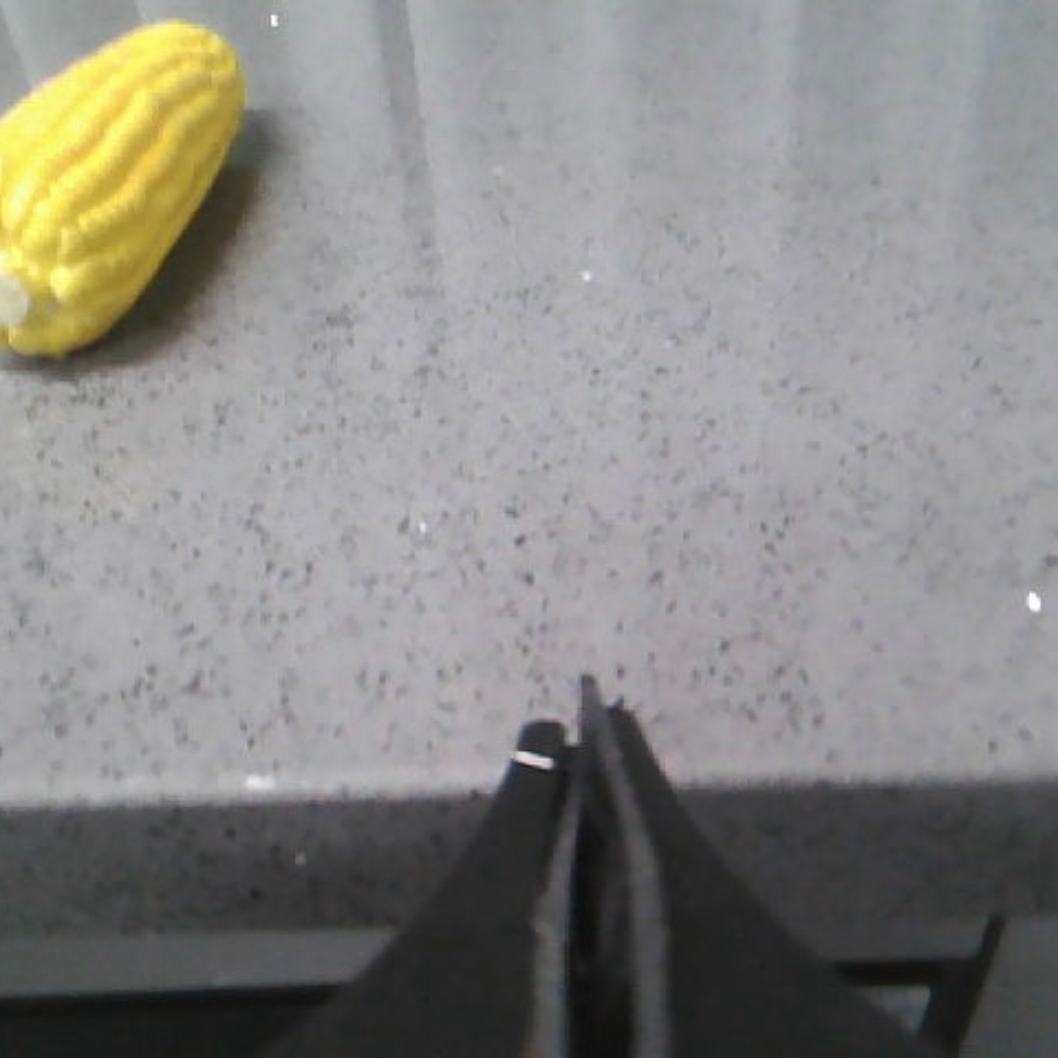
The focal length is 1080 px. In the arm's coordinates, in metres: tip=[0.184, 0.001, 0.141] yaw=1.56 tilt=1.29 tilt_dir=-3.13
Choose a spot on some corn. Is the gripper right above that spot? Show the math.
Corn: at (38, 230)
Spot straight below the gripper: (615, 990)
Gap right in the image: about -0.120 m
Gap up in the image: about 0.157 m
Image right, in the arm's axes = (cos(yaw), sin(yaw)) = (cos(1.56), sin(1.56)) = (0.011, 1.000)
Image up, in the arm's axes = (-sin(yaw), cos(yaw)) = (-1.000, 0.011)
Move = gap right * image right + gap up * image up = -0.120 * (0.011, 1.000) + 0.157 * (-1.000, 0.011) = (-0.158, -0.118) m
New position = tip + move = (0.184, 0.001) + (-0.158, -0.118) = (0.026, -0.117) m
Distance to move = sqrt((-0.158)^2 + (-0.118)^2) = 0.197 m
Lined up (within 0.02 m)? 0.197 >= 0.02, so no
